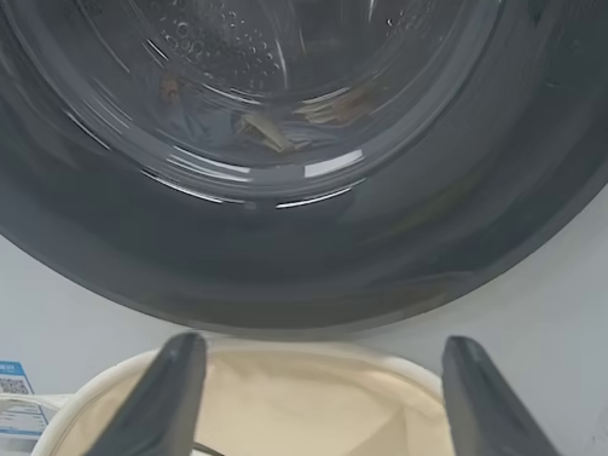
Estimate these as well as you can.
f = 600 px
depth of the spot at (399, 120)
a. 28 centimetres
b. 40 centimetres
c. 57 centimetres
b

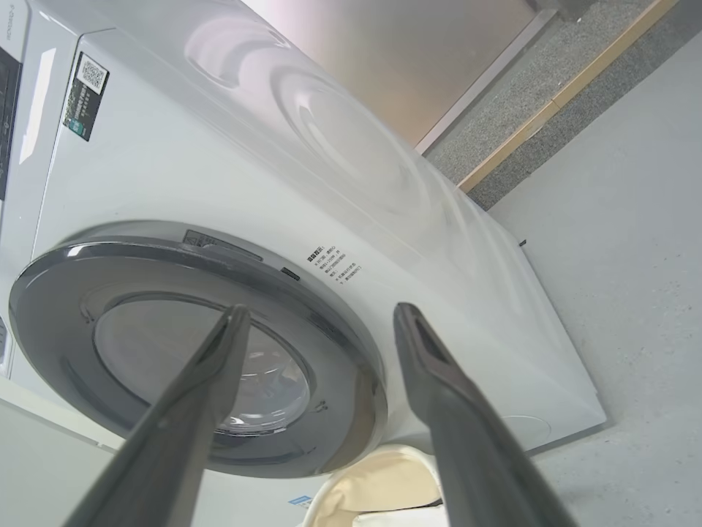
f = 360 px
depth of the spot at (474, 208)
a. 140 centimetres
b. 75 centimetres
b

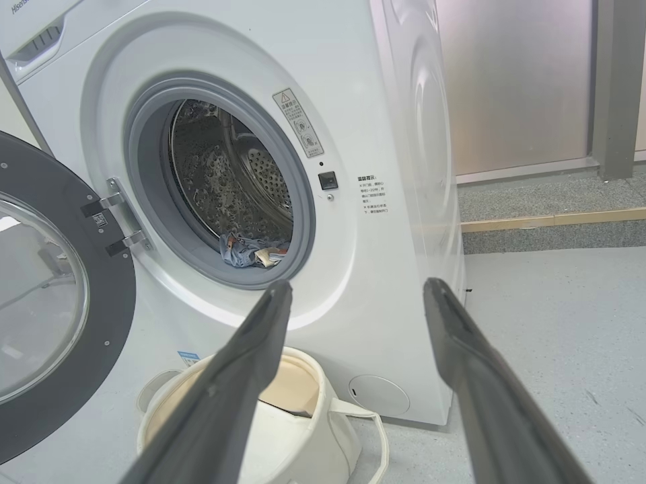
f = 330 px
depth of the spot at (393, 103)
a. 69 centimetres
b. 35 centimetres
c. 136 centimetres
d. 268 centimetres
b

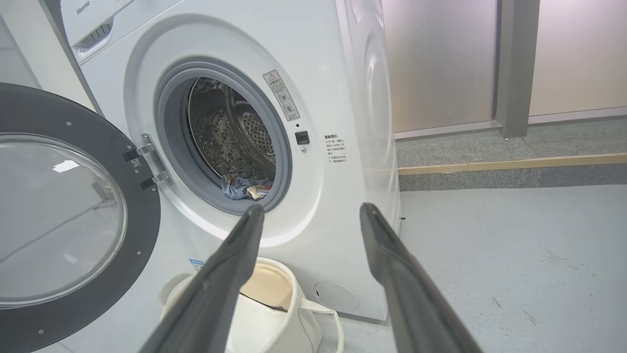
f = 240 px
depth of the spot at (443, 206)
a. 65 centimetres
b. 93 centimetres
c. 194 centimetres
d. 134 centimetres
b

